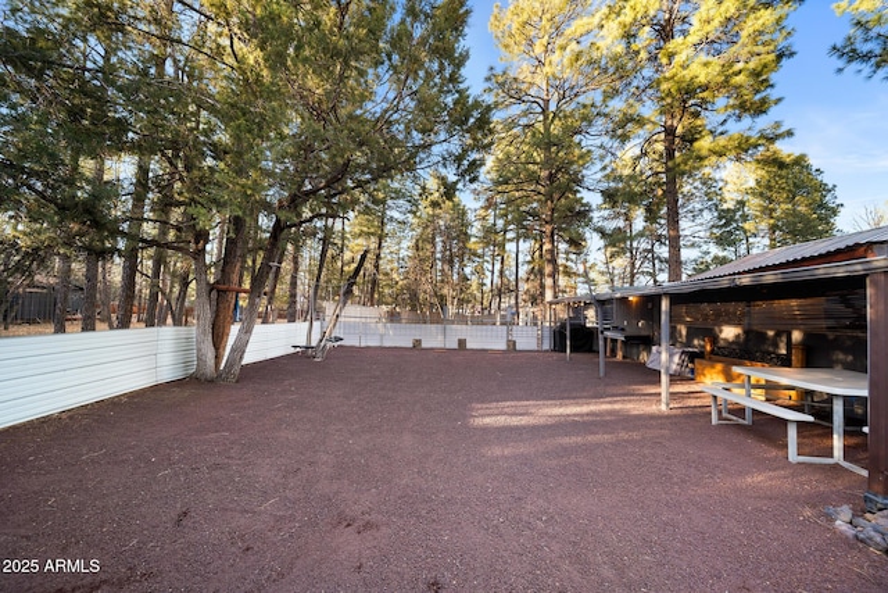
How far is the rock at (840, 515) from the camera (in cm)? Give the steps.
Edges: (824, 510), (852, 515)
Physical size ≈ 20.9 cm
Size in the image = sqrt((852 - 824)^2 + (515 - 510)^2) = 28 px
Focal length ≈ 360 px
Depth = focal length * physical size / size in the image = 360 * 20.9 / 28 = 268.7 cm
